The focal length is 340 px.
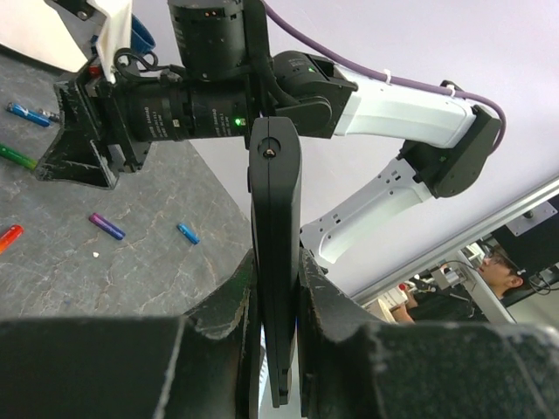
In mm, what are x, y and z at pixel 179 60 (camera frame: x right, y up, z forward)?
(-246, 349, 792)

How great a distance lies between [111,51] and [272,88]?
0.421 feet

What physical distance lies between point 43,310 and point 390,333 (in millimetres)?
339

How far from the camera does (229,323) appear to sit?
70mm

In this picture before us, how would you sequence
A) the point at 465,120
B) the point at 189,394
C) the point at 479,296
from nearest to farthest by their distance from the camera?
the point at 189,394
the point at 465,120
the point at 479,296

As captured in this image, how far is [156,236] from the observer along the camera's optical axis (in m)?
0.48

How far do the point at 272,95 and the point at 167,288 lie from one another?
280 mm

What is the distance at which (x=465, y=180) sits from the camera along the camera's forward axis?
44.5 cm

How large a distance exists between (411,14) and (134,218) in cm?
69.8

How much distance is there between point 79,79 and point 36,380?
28.6cm

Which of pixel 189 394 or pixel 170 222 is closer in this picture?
pixel 189 394

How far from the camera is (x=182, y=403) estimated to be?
0.135 ft

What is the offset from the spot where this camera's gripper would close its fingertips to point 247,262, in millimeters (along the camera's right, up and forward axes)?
(-11, 1, -28)

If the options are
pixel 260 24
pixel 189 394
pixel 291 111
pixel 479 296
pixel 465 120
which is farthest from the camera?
pixel 479 296

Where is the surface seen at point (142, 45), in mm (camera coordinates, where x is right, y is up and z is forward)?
(-276, 319, 657)

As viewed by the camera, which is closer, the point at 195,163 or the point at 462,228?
the point at 195,163

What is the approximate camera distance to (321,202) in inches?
33.90

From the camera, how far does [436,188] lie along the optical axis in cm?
44.7

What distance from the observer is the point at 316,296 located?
0.294ft

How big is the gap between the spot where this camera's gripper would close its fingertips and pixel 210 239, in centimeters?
47.8

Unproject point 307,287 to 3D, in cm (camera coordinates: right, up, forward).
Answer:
(0.6, -2.2, 9.6)

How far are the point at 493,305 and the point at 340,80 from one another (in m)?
0.93

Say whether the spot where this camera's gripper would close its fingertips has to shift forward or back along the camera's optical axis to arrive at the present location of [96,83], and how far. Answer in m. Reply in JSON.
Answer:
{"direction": "forward", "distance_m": 0.111}

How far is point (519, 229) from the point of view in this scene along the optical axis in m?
0.92

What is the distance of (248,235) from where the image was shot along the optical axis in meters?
0.77

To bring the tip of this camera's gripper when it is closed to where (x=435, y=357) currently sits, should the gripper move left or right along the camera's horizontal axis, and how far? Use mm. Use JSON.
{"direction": "right", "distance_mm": 16}

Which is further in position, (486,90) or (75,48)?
(486,90)
